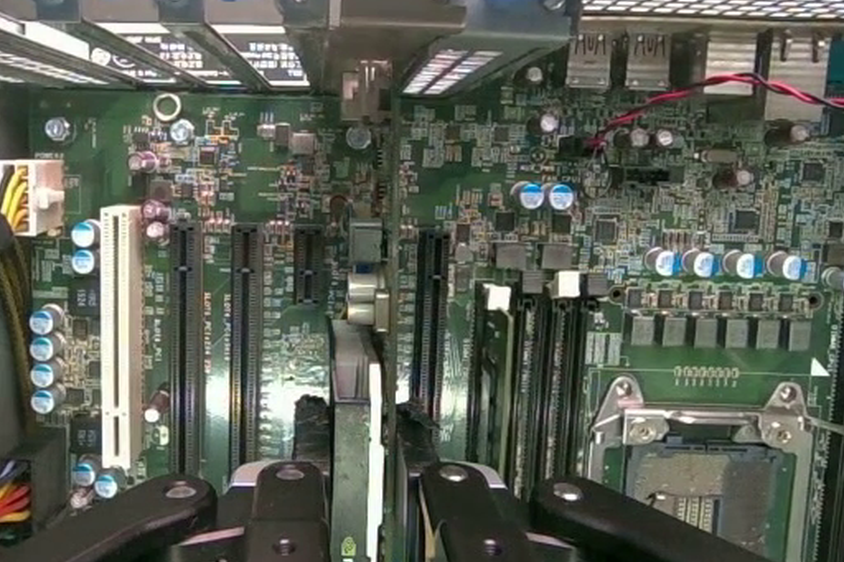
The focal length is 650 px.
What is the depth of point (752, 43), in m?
0.181
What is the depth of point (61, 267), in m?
0.218
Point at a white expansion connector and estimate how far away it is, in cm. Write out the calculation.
Location: (119, 221)
Edges: (121, 206), (121, 467)
Apparent size = 467 − 206 = 261 px
Physical size ≈ 8.5 cm
Distance = focal length × physical size / apparent size = 650 × 8.5 / 261 = 21.2 cm
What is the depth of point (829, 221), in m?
0.213
